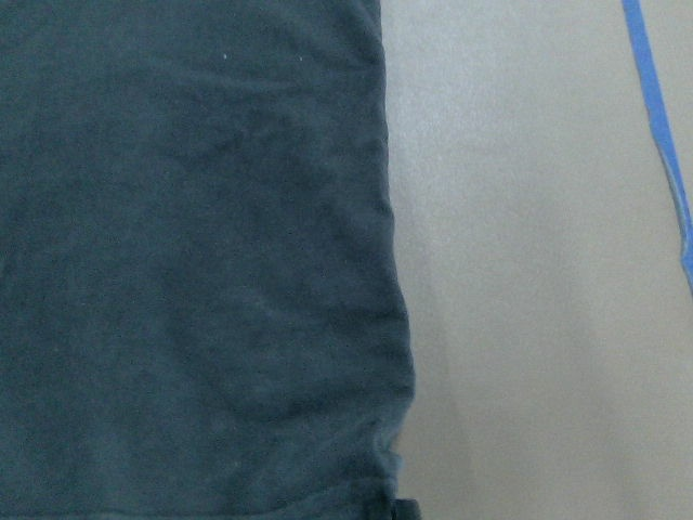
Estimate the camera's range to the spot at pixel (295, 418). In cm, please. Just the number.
19.1
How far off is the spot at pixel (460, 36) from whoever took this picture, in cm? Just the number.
28.3
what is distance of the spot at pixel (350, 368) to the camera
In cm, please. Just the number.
19.5
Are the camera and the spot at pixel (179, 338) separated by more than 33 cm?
No.
